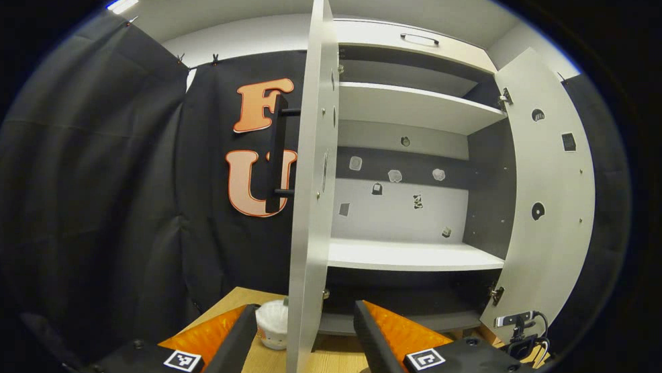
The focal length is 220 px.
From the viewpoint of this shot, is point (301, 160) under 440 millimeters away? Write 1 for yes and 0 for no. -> 1
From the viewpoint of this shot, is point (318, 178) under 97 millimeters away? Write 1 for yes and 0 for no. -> 0
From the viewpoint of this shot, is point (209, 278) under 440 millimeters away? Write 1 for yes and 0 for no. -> 0
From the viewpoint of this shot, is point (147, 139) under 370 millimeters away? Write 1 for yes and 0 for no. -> 0
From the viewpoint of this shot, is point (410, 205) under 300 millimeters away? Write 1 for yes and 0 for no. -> 0
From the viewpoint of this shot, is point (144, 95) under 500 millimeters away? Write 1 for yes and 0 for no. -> 0
